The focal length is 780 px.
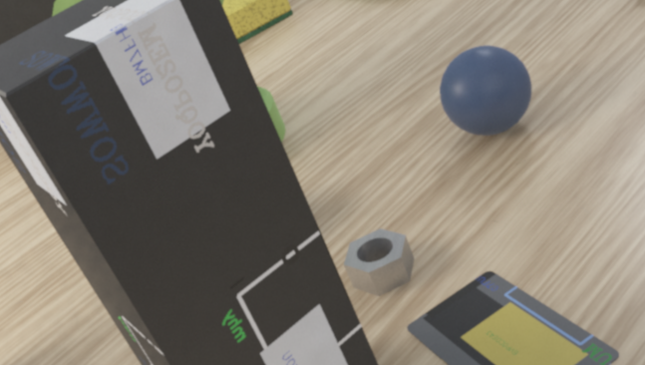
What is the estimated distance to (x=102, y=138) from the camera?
235 mm

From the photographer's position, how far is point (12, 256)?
1.989ft

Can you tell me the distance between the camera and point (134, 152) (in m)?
0.242

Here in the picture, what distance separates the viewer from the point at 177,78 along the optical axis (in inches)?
9.66

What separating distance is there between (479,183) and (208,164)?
0.815 feet

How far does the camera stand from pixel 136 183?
245mm

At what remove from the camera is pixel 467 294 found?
1.289ft

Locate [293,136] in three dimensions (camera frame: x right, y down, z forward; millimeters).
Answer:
(-23, -36, 610)

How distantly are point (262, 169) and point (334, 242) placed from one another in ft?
0.671

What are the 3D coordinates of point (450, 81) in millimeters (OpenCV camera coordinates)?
(79, -63, 488)

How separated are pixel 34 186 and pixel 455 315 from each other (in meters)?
0.209

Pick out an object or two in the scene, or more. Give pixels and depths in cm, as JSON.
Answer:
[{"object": "box", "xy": [179, 200], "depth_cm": 25.6}, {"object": "nut", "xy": [384, 269], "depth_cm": 40.9}, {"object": "ball", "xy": [485, 90], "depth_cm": 47.5}, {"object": "card", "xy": [511, 345], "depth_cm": 35.5}]

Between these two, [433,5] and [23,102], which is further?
[433,5]

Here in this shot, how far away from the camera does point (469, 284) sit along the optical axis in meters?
0.398

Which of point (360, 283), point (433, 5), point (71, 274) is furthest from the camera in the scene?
point (433, 5)

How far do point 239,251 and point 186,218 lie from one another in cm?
2.6

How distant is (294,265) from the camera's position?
291 mm

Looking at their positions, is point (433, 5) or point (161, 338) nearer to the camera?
point (161, 338)
